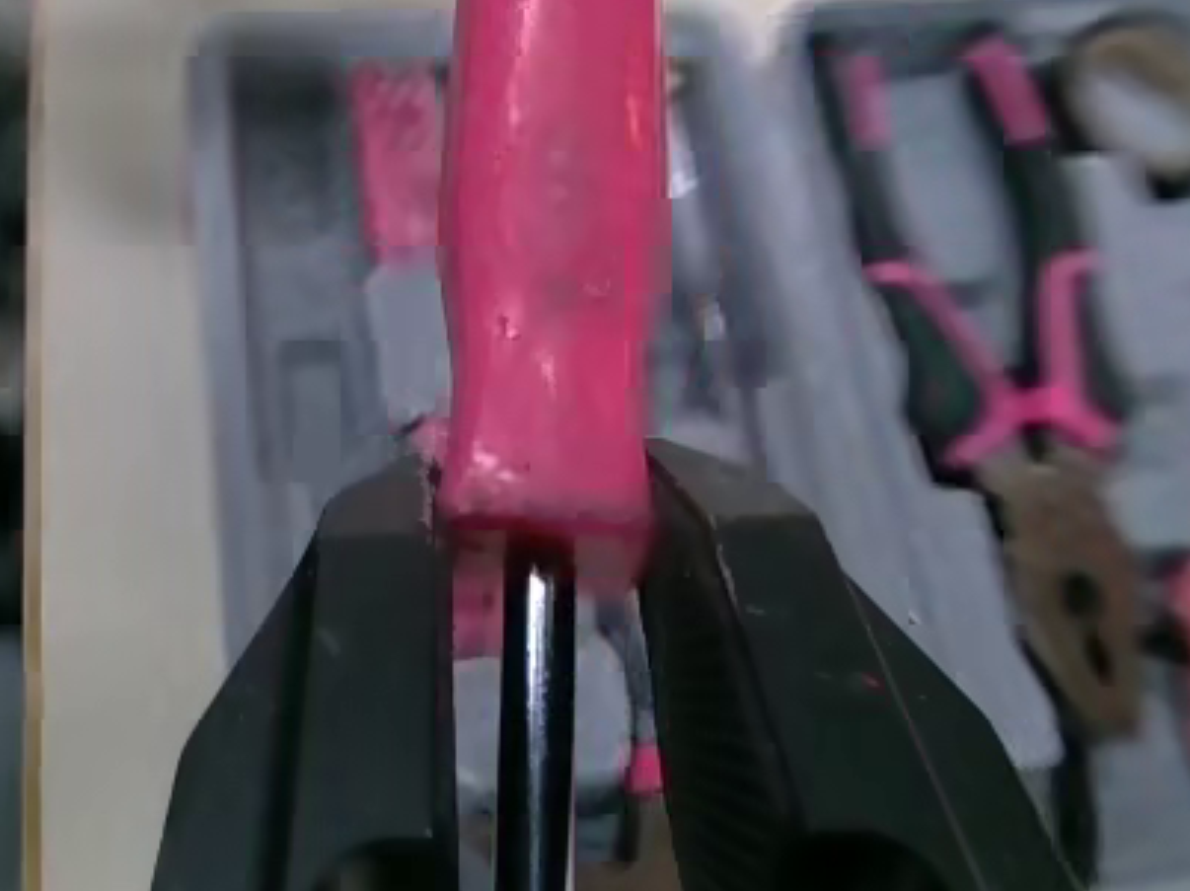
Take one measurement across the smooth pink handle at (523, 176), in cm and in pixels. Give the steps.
Physical size ≈ 1.9 cm
Edges: (444, 173), (663, 183)
Size in pixels = √((663 − 444)² + (183 − 173)²) = 219 px
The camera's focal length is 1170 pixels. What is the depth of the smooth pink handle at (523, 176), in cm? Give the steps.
Distance = focal length × physical size ÷ size in pixels = 1170 × 1.9 ÷ 219 = 10.2 cm
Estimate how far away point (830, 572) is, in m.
0.07
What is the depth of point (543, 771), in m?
0.09
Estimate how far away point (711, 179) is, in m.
0.24
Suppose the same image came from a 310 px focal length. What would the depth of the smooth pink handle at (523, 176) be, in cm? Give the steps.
Distance = focal length × physical size ÷ size in pixels = 310 × 1.9 ÷ 219 = 2.7 cm
